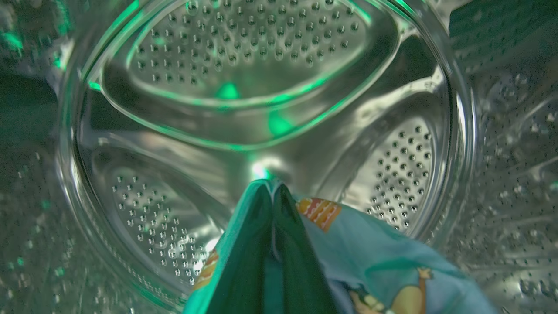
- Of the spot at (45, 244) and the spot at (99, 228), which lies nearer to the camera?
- The spot at (45, 244), I think.
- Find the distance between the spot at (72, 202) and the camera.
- Around 233mm.
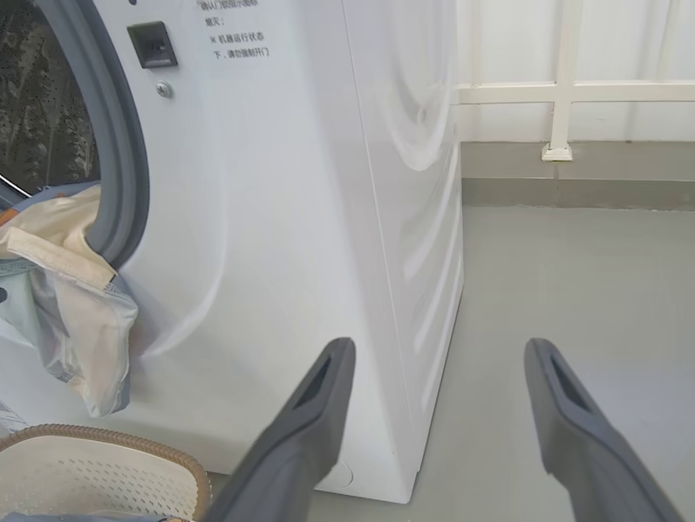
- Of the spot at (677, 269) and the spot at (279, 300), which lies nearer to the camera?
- The spot at (279, 300), I think.
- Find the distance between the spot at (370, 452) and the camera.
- Around 379mm.
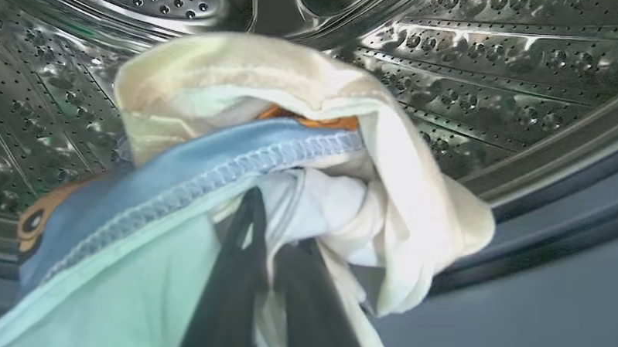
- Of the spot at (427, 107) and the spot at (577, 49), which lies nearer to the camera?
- The spot at (577, 49), I think.
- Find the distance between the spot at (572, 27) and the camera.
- Around 261mm.
